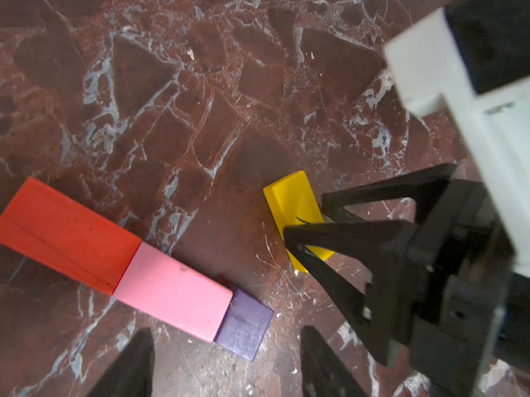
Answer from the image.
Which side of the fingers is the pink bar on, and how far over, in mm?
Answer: left 35mm
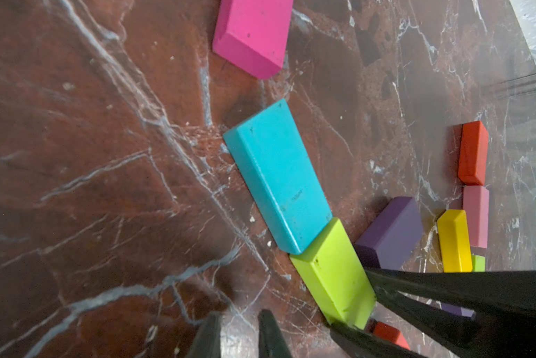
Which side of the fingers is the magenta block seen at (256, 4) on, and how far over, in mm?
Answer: right 7mm
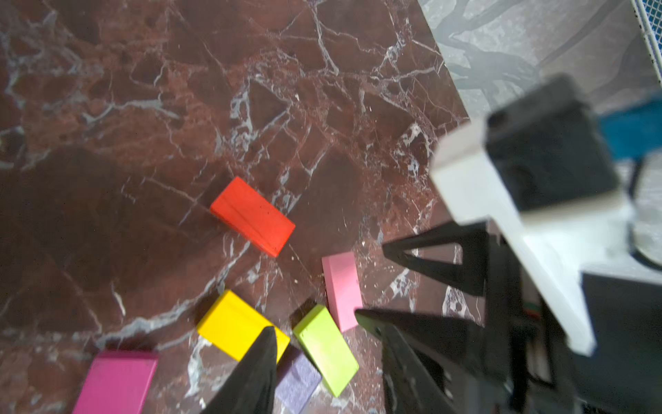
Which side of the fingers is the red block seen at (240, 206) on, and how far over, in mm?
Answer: left 67mm
